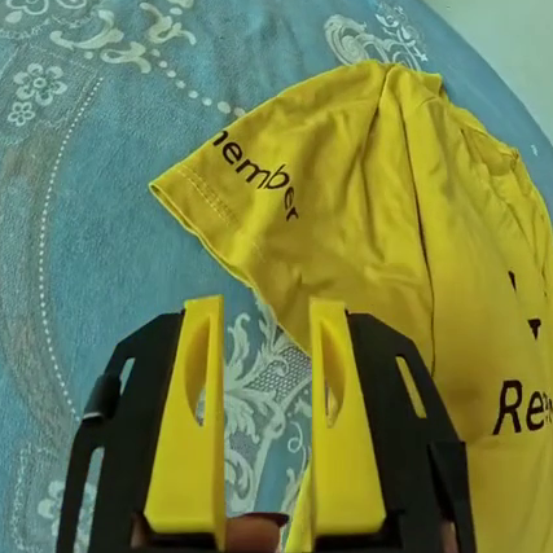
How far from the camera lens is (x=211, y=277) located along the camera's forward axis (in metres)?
0.29

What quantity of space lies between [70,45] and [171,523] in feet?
1.29

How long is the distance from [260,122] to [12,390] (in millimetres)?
316

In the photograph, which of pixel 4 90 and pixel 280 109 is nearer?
pixel 4 90

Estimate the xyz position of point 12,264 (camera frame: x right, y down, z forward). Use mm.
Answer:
(-192, -13, 225)

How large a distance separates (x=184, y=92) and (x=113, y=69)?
0.240ft

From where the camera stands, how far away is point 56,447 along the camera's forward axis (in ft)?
0.69

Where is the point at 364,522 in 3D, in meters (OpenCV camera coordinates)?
(0.017, 0.046, 0.058)

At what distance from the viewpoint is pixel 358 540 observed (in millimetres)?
57

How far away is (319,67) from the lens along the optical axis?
43.7 cm

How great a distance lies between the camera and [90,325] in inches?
9.63

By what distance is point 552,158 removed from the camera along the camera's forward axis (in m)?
0.87

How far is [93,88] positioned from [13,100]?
0.239ft

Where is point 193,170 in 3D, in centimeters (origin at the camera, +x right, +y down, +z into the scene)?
(-6.9, -9.1, 30.0)

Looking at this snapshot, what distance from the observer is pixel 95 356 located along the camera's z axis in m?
0.24

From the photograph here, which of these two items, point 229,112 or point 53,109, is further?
point 229,112

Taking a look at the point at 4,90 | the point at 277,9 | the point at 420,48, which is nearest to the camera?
the point at 4,90

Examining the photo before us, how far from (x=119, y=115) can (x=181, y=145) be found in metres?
0.06

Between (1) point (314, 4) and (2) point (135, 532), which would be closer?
(2) point (135, 532)

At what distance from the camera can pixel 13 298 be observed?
0.724ft

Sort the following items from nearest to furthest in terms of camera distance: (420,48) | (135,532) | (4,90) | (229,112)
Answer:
(135,532) < (4,90) < (229,112) < (420,48)

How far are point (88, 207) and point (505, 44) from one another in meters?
1.03

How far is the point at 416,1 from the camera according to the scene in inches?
26.63
